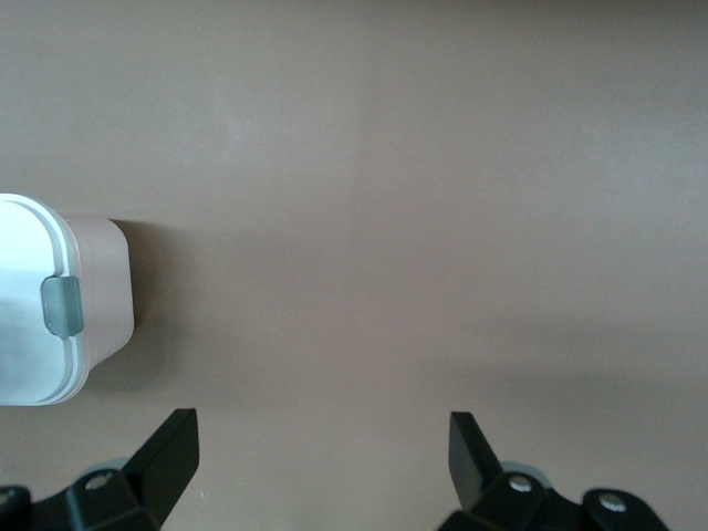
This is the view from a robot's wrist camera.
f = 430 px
From the viewpoint of this photo, the surface at column 166, row 110 is 57.4 cm away.
The distance from the camera to the surface at column 341, row 208 is 57.0 cm.
The distance of the surface at column 591, row 204 from the surface at column 166, row 110 is about 57.0 cm.
The 3D distance between the surface at column 65, row 443 and the surface at column 415, row 146 comes to 70.0 cm.
The surface at column 415, row 146 has a depth from the camera of 54.9 cm.
The camera depth at the surface at column 172, row 233 is 60.0 cm.
The surface at column 403, row 295 lies at a distance from the surface at column 341, row 208 of about 14.4 cm.
For the surface at column 65, row 443 versus the surface at column 591, row 204, the deeper object is the surface at column 65, row 443.
